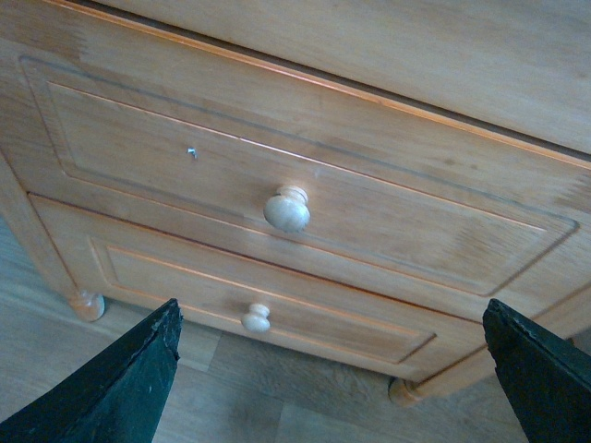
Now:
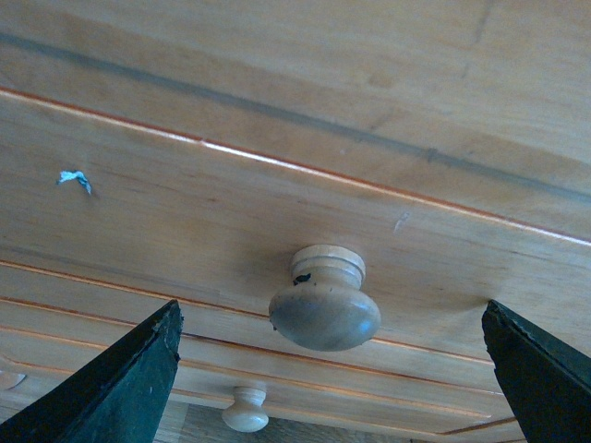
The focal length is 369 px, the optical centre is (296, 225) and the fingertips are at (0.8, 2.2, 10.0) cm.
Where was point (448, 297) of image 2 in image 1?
[348, 216]
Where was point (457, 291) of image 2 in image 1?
[351, 212]
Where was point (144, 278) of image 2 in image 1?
[209, 206]
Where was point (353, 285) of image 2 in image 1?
[299, 200]
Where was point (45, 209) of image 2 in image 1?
[173, 166]
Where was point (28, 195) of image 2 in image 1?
[168, 159]
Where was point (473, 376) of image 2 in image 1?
[387, 283]
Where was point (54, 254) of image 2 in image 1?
[169, 192]
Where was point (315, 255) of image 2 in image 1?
[284, 188]
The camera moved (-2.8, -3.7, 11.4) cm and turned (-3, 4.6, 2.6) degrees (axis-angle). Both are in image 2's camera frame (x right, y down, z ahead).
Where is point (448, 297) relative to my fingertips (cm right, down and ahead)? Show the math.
Match in image 1: (348, 216)
Lens distortion: small
Without the rotation = (348, 216) rotated by (3, -4.6, -2.6) degrees = (317, 195)
Parallax in x = 317 - 448 = -131 px
Pixels from centre = 317 - 296 = 21 px
Depth = (focal length * move right - pixels from centre * move ahead) / parallax = (369 * (-2.8) - 21 * 11.4) / (-131) = (-1033.2 - 239.4) / (-131) = -1272.6 / (-131) = 9.7 cm
Right of the camera = (x - centre x) * depth / focal length = (448 - 296) * 9.7 / 369 = 4.0 cm
Down from the camera = (y - centre y) * depth / focal length = (297 - 225) * 9.7 / 369 = 1.9 cm
From the fingertips = (right, down, depth) - fingertips = (4.0, 1.9, 9.7) - (0.8, 2.2, 10.0) = (3.2, -0.3, -0.3) cm
Would closing now pinch that exact spot? maybe
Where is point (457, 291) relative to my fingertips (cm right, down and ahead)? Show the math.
Match in image 1: (351, 212)
Lens distortion: small
Without the rotation = (351, 212) rotated by (3, -4.6, -2.6) degrees = (320, 191)
Parallax in x = 320 - 457 = -137 px
Pixels from centre = 320 - 296 = 24 px
Depth = (focal length * move right - pixels from centre * move ahead) / parallax = (369 * (-2.8) - 24 * 11.4) / (-137) = (-1033.2 - 273.6) / (-137) = -1306.8 / (-137) = 9.5 cm
Right of the camera = (x - centre x) * depth / focal length = (457 - 296) * 9.5 / 369 = 4.1 cm
Down from the camera = (y - centre y) * depth / focal length = (291 - 225) * 9.5 / 369 = 1.7 cm
From the fingertips = (right, down, depth) - fingertips = (4.1, 1.7, 9.5) - (0.8, 2.2, 10.0) = (3.3, -0.5, -0.5) cm
Would closing now pinch that exact spot? maybe
